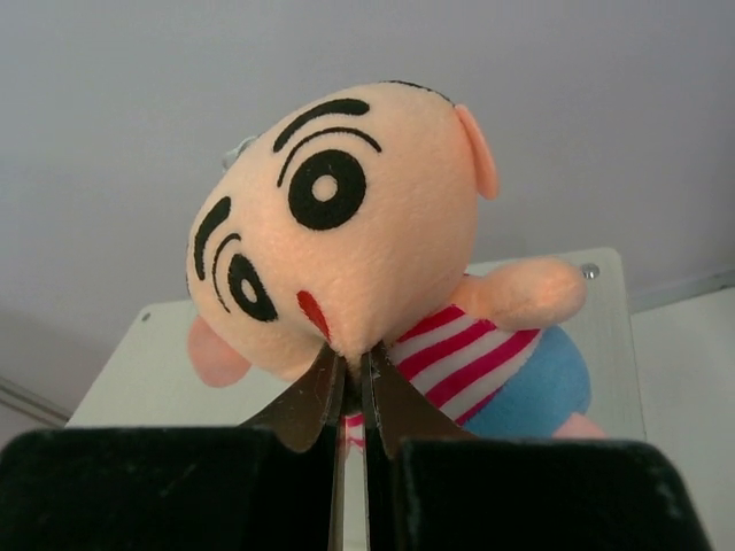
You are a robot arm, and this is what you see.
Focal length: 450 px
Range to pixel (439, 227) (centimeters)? About 12.5 centimeters from the camera.
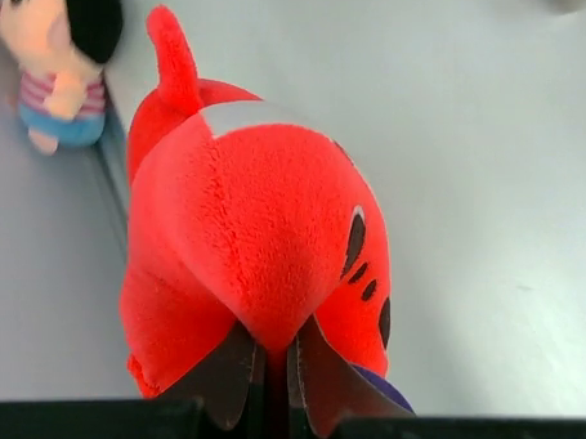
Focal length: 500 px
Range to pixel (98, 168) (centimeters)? About 51.6 centimeters from the camera.
